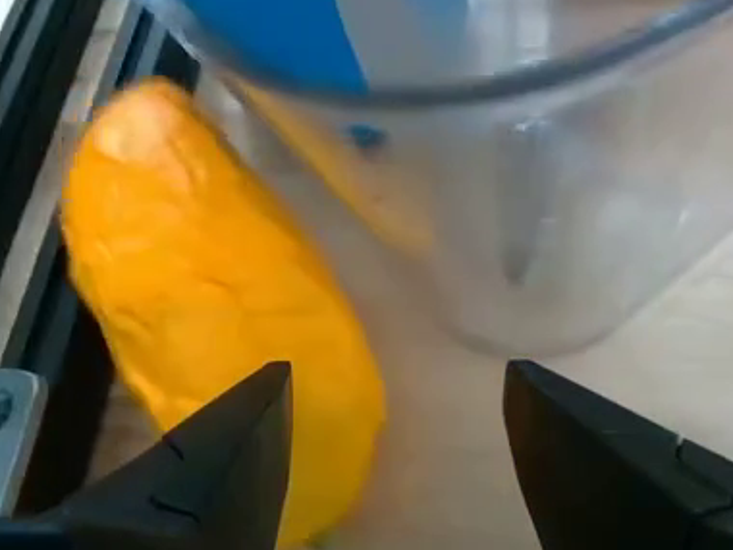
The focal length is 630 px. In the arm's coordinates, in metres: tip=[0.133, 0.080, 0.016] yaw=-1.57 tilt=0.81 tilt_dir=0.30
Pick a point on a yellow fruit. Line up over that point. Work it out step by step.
Yellow fruit: at (205, 280)
Spot straight below the gripper: (438, 421)
Offset right in the image ≈ -0.034 m
Offset up in the image ≈ 0.019 m
Image right, in the arm's axes = (cos(yaw), sin(yaw)) = (cos(-1.57), sin(-1.57)) = (0.001, -1.000)
Image up, in the arm's axes = (-sin(yaw), cos(yaw)) = (1.000, 0.001)
Move = offset right * image right + offset up * image up = -0.034 * (0.001, -1.000) + 0.019 * (1.000, 0.001) = (0.019, 0.034) m
New position = tip + move = (0.133, 0.080) + (0.019, 0.034) = (0.152, 0.114) m
Distance to move = sqrt(0.019^2 + 0.034^2) = 0.039 m
Lined up already (within 0.02 m)? 0.039 >= 0.02, so no
